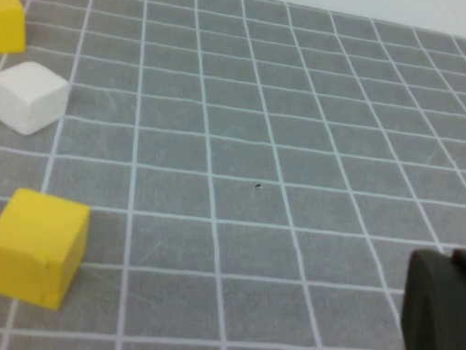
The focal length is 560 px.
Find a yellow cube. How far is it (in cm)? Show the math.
Location: (33, 247)
Edge pixels: (18, 298), (48, 195)
Apparent size = √((48 − 18)² + (298 − 195)²) = 107 px
Actual size ≈ 4.8 cm
Depth = focal length × actual size / apparent size = 560 × 4.8 / 107 = 25.1 cm
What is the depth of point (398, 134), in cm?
44.4
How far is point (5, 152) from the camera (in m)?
0.328
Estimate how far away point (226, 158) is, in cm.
37.2
